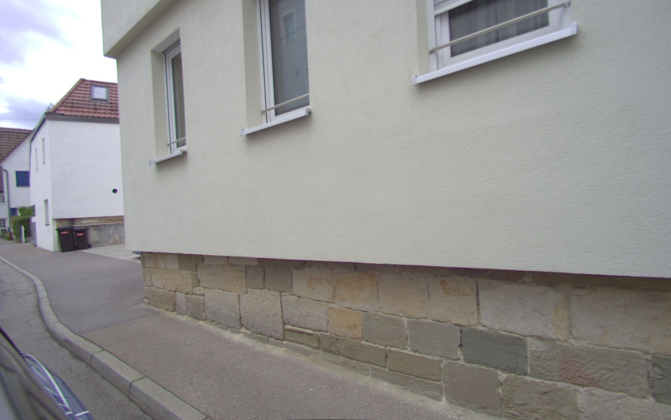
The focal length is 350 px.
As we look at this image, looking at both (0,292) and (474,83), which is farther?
(0,292)

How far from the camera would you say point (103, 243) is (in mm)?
15722

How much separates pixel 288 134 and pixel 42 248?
20.4 meters

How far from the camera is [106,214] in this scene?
15.9 meters

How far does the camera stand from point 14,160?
2926 centimetres

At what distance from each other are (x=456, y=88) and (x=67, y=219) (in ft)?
59.2

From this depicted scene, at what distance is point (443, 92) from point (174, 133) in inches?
152

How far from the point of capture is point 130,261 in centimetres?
1031

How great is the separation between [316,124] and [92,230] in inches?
653

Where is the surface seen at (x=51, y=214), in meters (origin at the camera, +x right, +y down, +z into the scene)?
(-11.91, 0.25, 14.92)

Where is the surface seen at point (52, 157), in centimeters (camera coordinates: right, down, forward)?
(-1195, -214, 1498)

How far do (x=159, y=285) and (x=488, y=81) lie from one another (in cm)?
1809

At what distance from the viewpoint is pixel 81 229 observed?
14924mm

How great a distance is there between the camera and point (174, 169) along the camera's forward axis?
4301mm

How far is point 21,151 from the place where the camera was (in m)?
29.6

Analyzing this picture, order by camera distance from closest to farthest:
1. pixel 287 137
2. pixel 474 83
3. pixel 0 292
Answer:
1. pixel 474 83
2. pixel 287 137
3. pixel 0 292

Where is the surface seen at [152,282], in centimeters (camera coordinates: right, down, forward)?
(-858, 346, 1681)

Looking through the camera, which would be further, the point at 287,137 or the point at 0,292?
the point at 0,292

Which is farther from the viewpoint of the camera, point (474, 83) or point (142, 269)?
point (142, 269)

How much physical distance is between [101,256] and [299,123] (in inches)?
494

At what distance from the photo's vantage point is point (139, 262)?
10.2 m

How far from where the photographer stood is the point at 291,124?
2971 mm

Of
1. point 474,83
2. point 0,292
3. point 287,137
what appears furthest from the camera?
point 0,292
